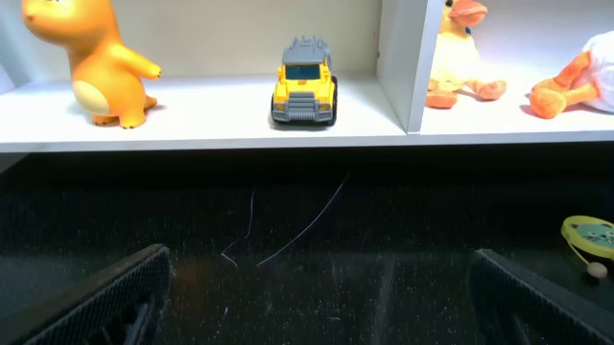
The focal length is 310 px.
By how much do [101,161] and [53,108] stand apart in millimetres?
100

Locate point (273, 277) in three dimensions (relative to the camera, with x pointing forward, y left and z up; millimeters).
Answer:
(277, 23, -93)

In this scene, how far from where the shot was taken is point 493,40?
0.398m

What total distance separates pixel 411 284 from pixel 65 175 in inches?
18.23

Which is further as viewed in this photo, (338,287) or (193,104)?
(193,104)

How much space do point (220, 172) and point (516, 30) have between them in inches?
16.76

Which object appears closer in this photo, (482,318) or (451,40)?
(482,318)

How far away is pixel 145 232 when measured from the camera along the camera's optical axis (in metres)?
0.332

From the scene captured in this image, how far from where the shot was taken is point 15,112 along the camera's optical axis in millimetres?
375

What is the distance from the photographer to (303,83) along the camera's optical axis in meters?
0.285

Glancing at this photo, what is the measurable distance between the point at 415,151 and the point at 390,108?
13.6 centimetres

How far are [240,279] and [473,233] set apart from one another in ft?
0.769

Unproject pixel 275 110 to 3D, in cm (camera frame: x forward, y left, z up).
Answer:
(29.5, 2.3, 5.9)

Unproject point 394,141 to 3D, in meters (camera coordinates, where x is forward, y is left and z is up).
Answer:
(0.298, -0.091, 0.031)

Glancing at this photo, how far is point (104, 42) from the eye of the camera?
0.942 feet

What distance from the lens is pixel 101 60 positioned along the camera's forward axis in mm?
292

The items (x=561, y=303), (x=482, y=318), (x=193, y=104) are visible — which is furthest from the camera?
(x=193, y=104)

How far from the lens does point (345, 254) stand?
296 millimetres

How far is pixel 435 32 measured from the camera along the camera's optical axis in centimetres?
24.5

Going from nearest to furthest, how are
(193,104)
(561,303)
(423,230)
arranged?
(561,303) → (423,230) → (193,104)

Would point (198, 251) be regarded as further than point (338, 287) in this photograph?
Yes

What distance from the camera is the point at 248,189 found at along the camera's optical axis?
389mm

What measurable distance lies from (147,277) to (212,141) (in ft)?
0.748
